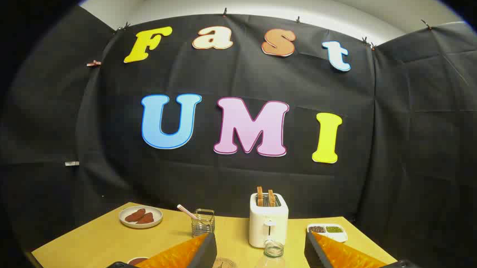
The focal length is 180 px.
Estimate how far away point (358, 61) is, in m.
0.91
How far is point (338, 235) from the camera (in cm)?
60.6
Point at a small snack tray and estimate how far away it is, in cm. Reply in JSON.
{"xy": [326, 227], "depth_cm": 68.9}
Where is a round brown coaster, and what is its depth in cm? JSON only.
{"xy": [225, 264], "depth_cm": 43.2}
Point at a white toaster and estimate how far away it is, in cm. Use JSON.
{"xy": [269, 217], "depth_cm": 52.4}
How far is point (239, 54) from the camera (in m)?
0.80
